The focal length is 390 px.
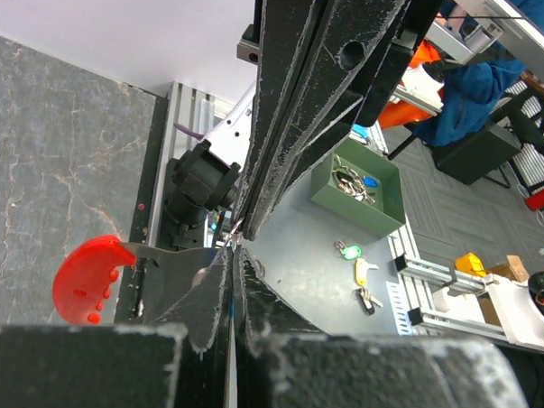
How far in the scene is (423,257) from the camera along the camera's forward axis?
2.306 metres

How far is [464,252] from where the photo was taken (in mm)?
2583

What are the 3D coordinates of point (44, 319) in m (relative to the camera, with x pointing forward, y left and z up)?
(0.419, 0.258, -0.131)

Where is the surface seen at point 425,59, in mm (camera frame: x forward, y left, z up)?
(1350, -510, 486)

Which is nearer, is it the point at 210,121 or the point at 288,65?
the point at 288,65

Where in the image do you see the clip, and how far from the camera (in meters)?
[86,279], 0.180 meters

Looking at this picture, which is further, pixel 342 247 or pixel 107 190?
pixel 342 247

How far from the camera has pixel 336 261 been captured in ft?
2.392

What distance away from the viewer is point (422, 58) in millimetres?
1352

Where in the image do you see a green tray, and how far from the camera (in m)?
(359, 182), 0.896 m

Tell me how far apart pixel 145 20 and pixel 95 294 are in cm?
60.2

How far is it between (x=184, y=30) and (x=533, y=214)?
12.527ft

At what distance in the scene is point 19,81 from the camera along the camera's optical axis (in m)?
0.569

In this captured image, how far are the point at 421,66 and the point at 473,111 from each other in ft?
1.072

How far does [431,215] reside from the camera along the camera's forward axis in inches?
103.60

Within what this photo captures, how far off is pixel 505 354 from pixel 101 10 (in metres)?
1.033

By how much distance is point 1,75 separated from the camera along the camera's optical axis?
558 mm

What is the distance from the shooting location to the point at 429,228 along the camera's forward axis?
252.2 centimetres
